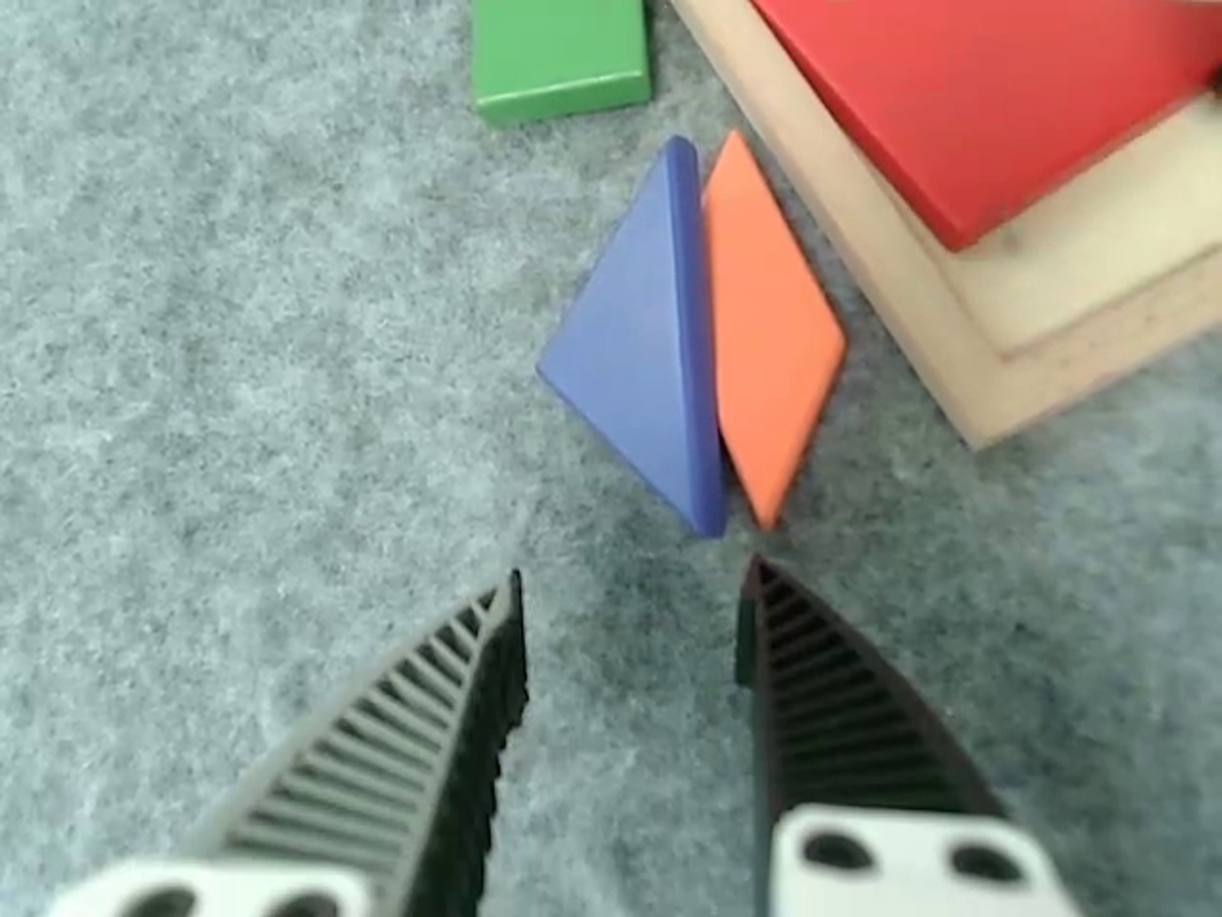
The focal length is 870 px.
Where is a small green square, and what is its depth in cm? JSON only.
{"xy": [560, 46], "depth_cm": 16.4}
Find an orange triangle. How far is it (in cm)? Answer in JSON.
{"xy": [764, 346], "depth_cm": 13.6}
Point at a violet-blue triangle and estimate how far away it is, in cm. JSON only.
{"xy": [638, 362], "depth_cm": 13.7}
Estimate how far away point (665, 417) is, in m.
0.13
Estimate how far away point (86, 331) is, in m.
0.18
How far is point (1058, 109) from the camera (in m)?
0.14
